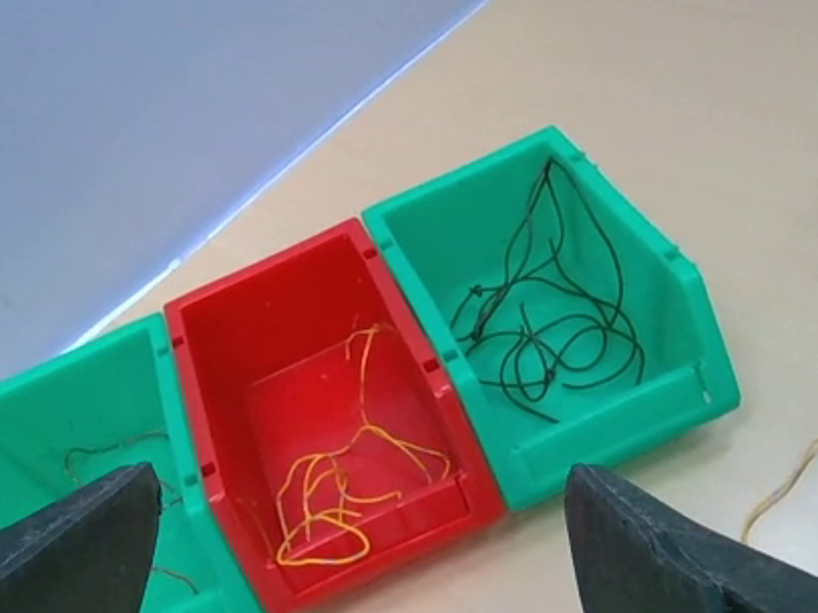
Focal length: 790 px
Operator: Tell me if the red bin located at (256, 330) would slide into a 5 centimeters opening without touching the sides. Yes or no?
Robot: No
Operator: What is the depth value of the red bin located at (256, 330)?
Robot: The red bin located at (256, 330) appears at a camera distance of 45.6 centimeters.
